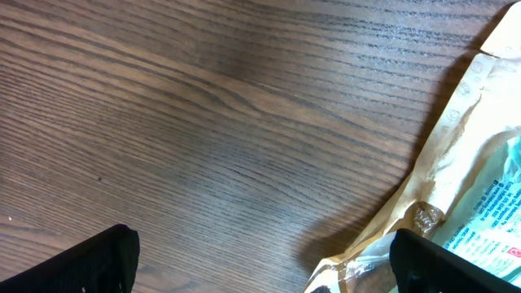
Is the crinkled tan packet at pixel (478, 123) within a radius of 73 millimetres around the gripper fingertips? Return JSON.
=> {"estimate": false}
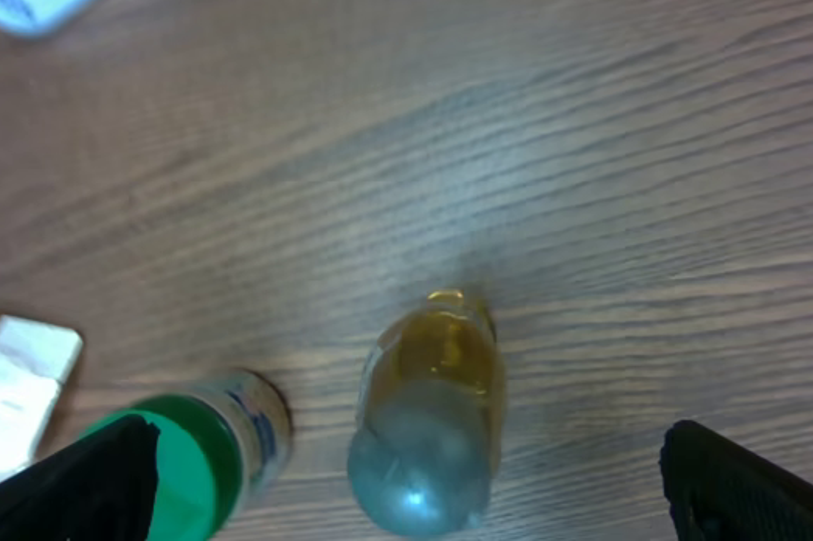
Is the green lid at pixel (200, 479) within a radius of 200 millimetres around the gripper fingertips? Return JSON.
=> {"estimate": true}
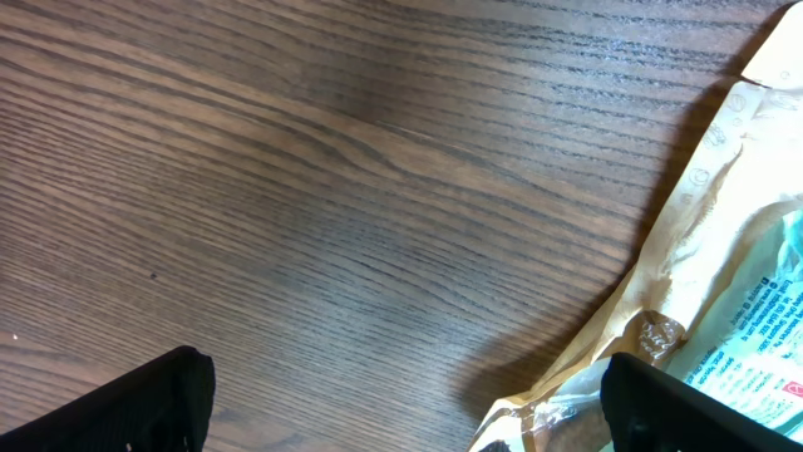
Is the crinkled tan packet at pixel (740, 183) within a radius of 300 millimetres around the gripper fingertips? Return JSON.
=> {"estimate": true}
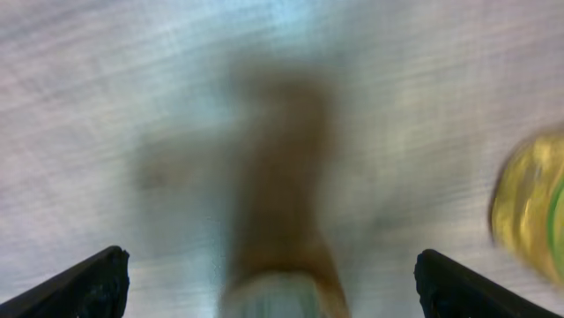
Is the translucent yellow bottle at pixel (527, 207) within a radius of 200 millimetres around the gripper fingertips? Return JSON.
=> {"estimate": true}
